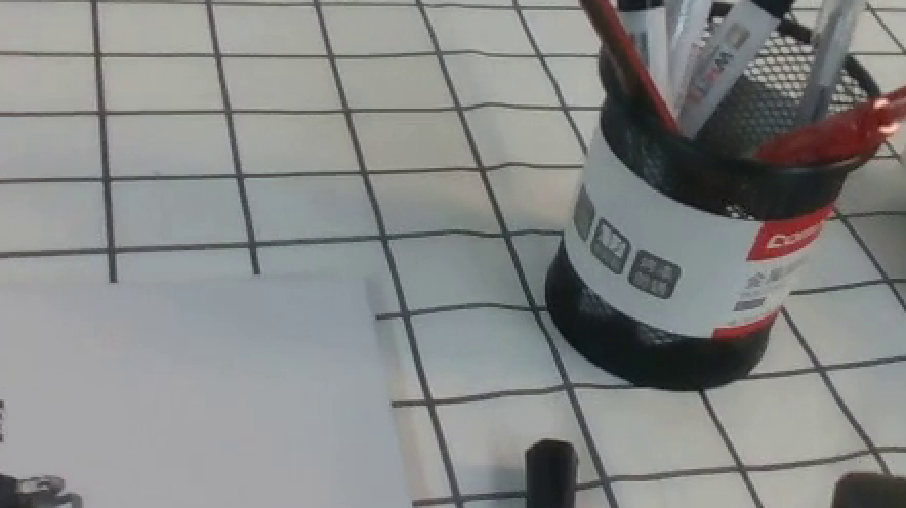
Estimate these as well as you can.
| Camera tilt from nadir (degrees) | 50 degrees |
